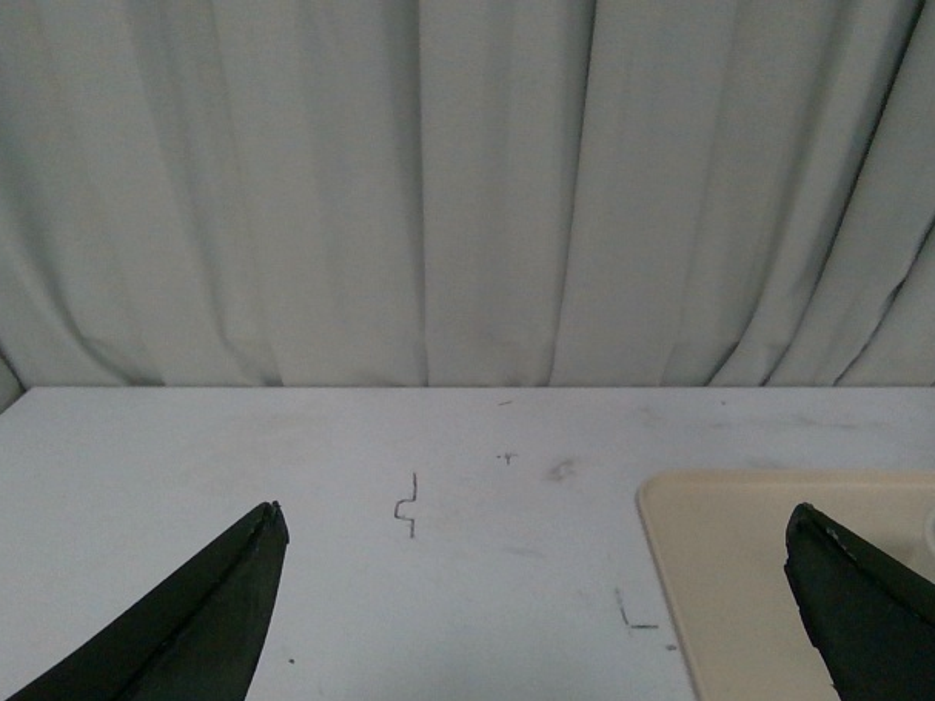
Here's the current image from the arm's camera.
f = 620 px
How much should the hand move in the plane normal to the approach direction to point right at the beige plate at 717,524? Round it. Shift 18 cm to the right and 25 cm down.
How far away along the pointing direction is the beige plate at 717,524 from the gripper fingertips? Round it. Close to 26 cm.
